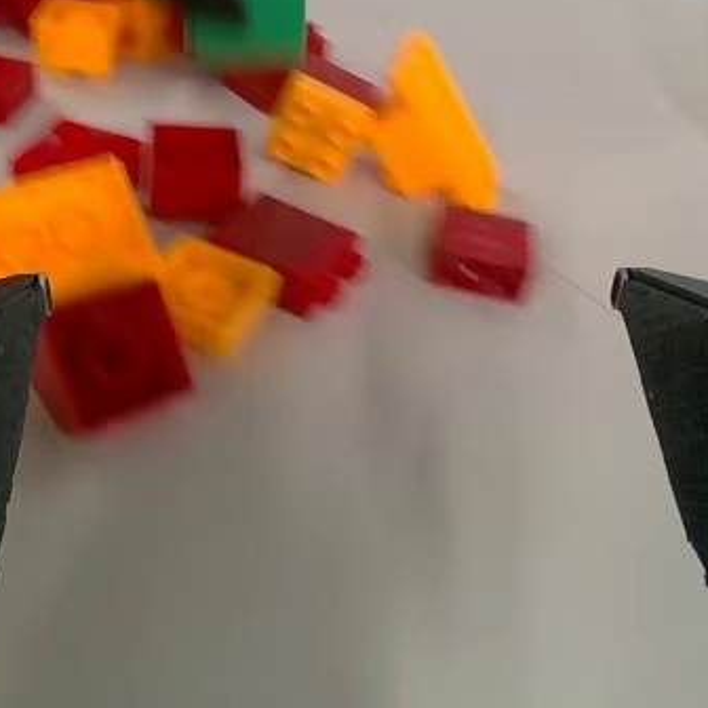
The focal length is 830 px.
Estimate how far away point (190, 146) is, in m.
0.254
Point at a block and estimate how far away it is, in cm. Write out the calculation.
Pixel: (110, 361)
Endpoints: (84, 297), (124, 415)
Span in pixels = sqrt((124 - 84)**2 + (415 - 297)**2) = 125 px
Actual span ~ 2.8 cm
Distance from the camera = focal length * actual span / span in pixels = 830 * 2.8 / 125 = 18.6 cm
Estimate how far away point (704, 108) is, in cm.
41.5
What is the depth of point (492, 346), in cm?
24.9
